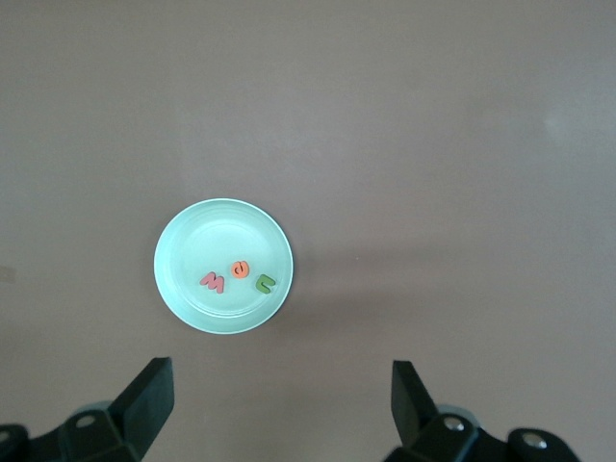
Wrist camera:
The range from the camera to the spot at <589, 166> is 56.1 cm.
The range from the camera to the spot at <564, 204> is 56.5 cm.
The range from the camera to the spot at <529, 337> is 58.4 cm.
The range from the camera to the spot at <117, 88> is 52.9 cm.
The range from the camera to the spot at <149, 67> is 52.7 cm.
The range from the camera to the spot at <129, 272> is 55.6 cm.
